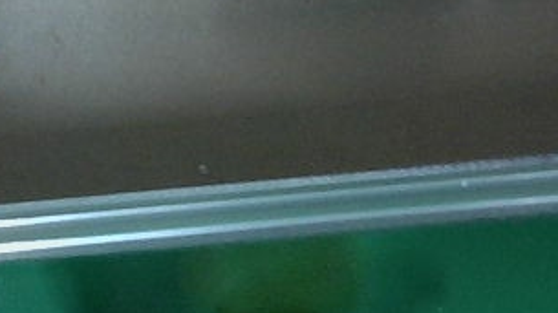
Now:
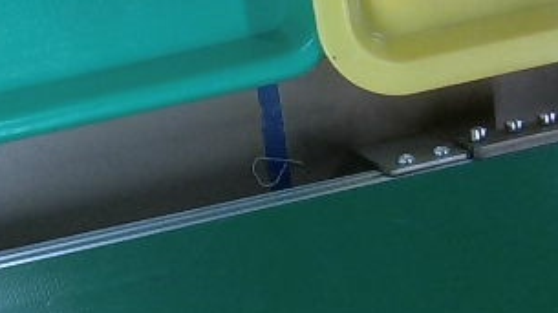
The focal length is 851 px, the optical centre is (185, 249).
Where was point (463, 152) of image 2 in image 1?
out of view
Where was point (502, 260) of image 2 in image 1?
out of view
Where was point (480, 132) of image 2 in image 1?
out of view
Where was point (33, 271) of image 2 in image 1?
[340, 245]
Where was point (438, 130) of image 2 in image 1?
out of view
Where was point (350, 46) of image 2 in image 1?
out of view
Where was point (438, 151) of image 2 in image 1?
out of view
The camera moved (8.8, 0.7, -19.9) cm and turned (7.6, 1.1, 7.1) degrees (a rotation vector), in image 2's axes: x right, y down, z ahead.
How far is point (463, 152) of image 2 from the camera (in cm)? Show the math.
Match in image 1: out of view, so can't triangulate
Depth by eye ≈ 34.2 cm
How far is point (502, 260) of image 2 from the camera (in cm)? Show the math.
Match in image 1: out of view, so can't triangulate
Depth by eye ≈ 35.1 cm
